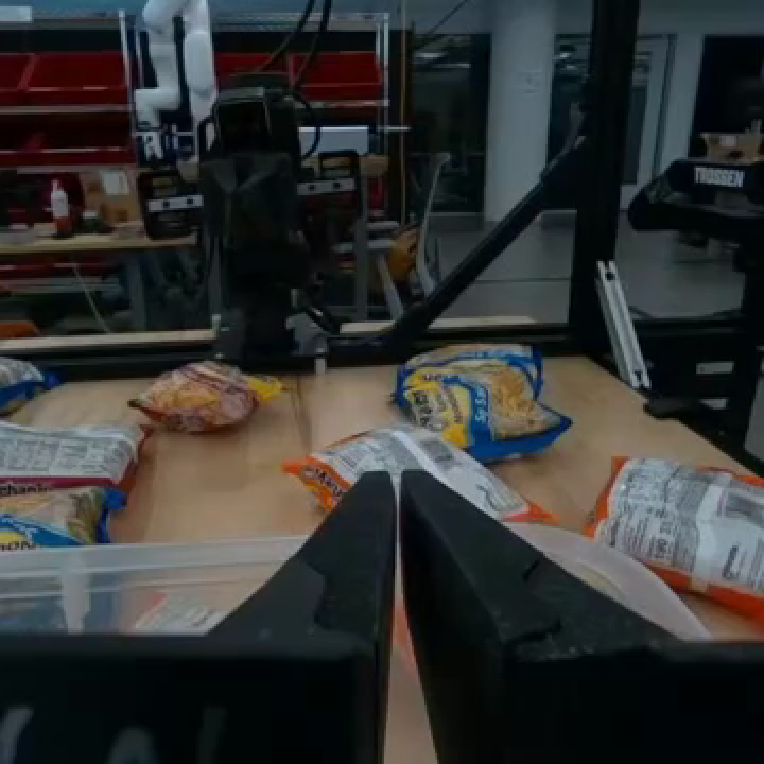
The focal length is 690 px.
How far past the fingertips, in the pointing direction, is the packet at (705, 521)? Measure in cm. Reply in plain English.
To be level with the packet at (705, 521), the gripper must still advance 25.7 cm.
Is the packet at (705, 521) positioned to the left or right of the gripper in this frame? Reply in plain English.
To line up with the packet at (705, 521), the gripper must shift right.
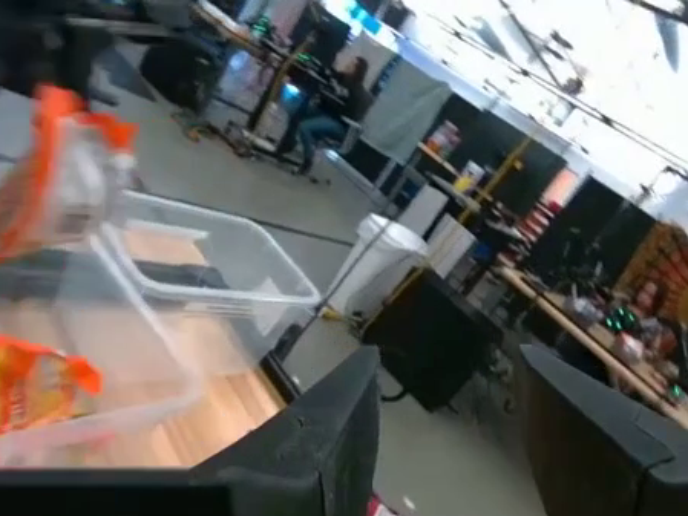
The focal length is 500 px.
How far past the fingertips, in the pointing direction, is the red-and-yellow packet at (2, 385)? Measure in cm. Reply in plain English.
To be level with the red-and-yellow packet at (2, 385), the gripper must still advance 18.4 cm.
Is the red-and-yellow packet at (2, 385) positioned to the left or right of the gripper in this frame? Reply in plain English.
To line up with the red-and-yellow packet at (2, 385), the gripper must shift left.
